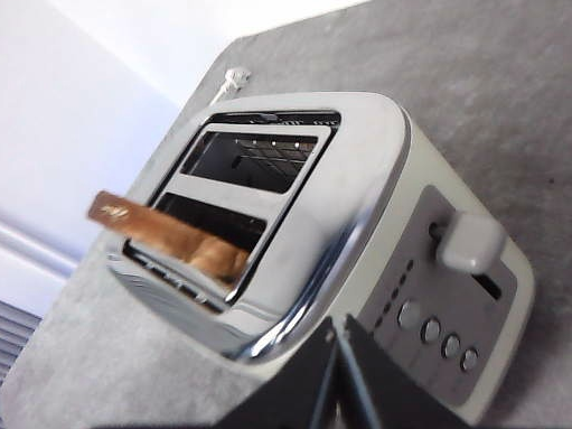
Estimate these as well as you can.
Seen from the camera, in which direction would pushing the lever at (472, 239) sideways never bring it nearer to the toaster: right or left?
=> right
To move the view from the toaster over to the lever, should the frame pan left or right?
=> right
